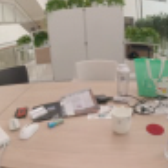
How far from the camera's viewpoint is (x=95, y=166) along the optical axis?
49.1 cm

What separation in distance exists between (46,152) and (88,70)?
38.37 inches

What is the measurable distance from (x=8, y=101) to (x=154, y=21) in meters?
5.296

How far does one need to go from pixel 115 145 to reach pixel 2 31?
5425 mm

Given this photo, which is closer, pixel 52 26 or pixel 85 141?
pixel 85 141

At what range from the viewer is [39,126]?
76.3 centimetres

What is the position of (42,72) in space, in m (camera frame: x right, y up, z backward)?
(-1.046, 0.336, -4.022)

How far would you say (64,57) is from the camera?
3408 mm

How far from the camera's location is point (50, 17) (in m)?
3.119

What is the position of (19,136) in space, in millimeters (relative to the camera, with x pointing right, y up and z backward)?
(-316, -236, -695)

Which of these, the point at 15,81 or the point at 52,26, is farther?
the point at 52,26

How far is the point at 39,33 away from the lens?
3417 mm

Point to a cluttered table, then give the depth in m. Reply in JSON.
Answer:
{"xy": [66, 152], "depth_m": 0.575}

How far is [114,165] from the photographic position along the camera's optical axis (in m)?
0.494

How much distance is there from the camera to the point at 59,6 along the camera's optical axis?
3.079m

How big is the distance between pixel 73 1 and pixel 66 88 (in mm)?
2555

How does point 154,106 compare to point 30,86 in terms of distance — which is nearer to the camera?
point 154,106

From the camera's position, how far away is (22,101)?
1102mm
